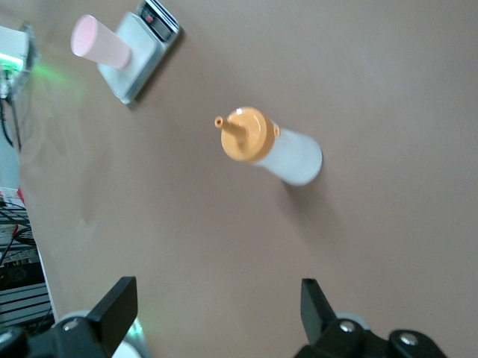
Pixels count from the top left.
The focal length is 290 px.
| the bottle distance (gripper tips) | 15.2cm. |
